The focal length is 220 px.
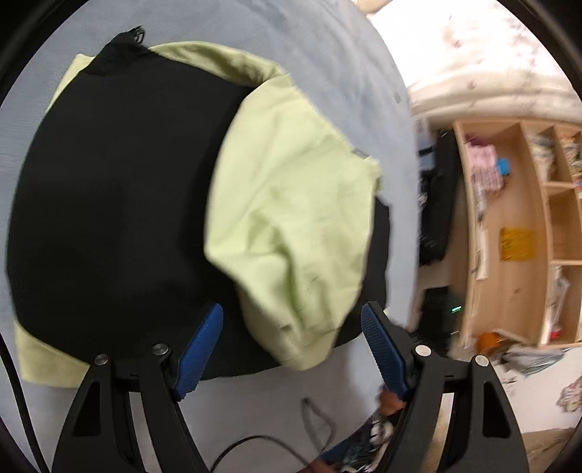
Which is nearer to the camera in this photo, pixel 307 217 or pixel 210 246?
pixel 210 246

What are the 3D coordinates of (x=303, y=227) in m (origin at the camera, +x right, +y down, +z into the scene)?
(0.010, -0.016, 0.176)

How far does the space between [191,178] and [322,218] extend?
0.375 feet

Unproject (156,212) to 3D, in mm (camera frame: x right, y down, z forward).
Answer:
(-99, -26, 145)

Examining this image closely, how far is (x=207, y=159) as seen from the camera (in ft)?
0.570

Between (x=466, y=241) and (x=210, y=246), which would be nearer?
(x=210, y=246)

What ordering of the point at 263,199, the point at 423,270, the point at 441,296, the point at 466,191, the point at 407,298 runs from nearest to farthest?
the point at 263,199
the point at 441,296
the point at 407,298
the point at 466,191
the point at 423,270

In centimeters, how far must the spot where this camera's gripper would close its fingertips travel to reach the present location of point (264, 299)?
3.4

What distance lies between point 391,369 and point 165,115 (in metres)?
0.224

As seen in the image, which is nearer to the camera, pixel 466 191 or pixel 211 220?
pixel 211 220

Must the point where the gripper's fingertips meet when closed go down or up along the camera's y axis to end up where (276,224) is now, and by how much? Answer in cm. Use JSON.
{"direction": "up", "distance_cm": 5.2}

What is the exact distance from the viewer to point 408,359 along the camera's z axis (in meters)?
0.072

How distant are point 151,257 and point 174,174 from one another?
0.217ft

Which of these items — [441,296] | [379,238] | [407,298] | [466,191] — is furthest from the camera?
[466,191]

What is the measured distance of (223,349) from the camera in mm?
190

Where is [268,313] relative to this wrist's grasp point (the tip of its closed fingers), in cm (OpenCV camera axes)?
(-1.5, 1.4, 3.0)

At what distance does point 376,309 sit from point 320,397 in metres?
0.309

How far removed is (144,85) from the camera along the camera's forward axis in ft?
0.390

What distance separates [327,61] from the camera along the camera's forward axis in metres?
0.314

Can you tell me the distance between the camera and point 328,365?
1.089 feet

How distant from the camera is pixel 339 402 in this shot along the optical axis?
1.221 feet

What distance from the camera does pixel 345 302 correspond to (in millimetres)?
194

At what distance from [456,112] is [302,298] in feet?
4.822

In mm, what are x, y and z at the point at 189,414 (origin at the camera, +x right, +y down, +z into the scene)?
(-99, 164, 160)

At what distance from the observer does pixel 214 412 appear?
0.182 m

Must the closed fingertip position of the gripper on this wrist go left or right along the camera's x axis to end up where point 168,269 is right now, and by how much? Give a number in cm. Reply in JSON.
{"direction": "left", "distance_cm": 9.2}
